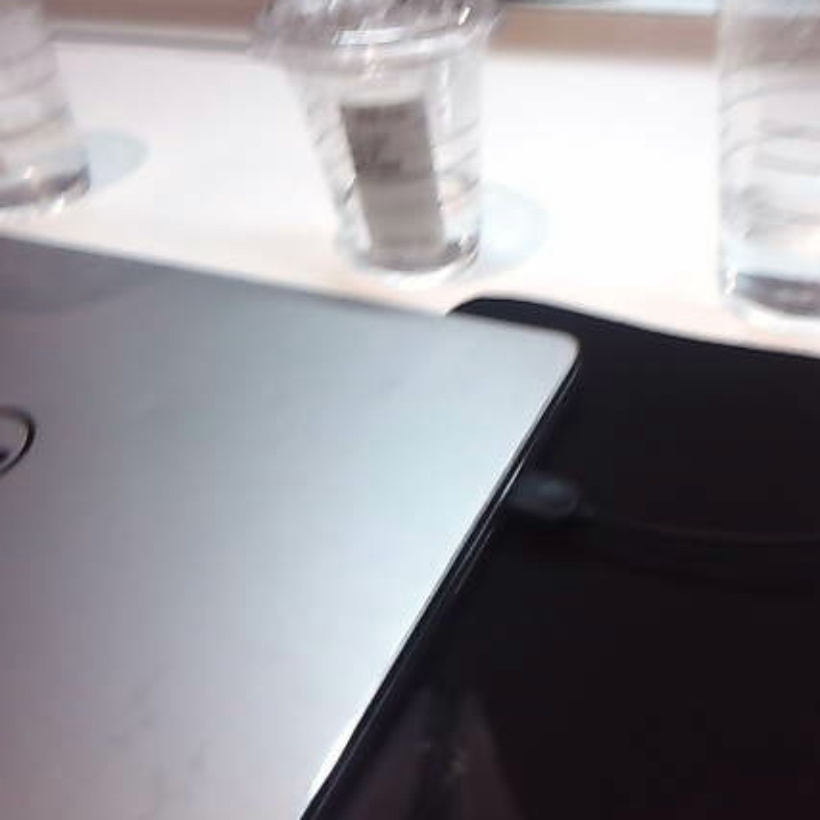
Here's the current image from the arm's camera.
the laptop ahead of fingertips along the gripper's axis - 13 cm.
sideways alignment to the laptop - 9 cm left.
